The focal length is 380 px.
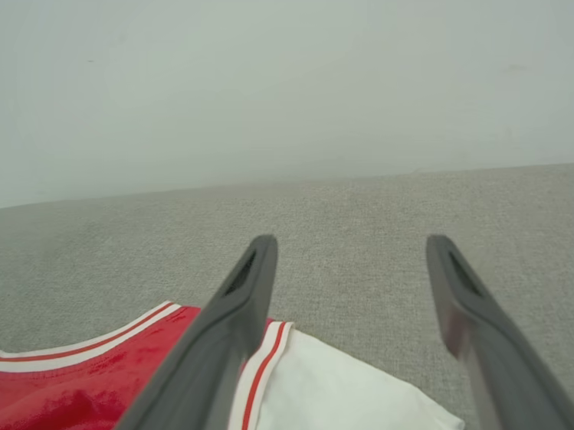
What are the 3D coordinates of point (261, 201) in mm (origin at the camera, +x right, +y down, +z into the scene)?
(-28, -16, 443)

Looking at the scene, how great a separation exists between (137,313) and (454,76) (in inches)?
19.58

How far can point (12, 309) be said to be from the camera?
0.369m

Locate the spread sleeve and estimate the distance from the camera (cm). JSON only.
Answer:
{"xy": [349, 428], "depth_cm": 19.8}

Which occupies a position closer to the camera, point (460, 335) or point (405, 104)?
point (460, 335)

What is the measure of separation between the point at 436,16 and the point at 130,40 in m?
0.456

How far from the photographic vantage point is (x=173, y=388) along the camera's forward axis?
0.066 m

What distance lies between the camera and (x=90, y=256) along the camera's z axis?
415 millimetres

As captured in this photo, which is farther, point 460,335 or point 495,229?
point 495,229

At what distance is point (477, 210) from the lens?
0.332 m

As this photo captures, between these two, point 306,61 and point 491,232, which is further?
point 306,61

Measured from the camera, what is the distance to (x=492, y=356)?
6.8 cm

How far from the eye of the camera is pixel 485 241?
29.3cm

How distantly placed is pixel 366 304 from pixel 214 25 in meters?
0.483

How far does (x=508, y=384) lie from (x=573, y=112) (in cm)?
60.5

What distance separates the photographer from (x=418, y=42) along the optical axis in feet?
1.659

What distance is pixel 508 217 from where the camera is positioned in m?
0.314

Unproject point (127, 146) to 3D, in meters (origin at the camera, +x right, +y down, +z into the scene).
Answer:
(-0.284, -0.124, 0.729)
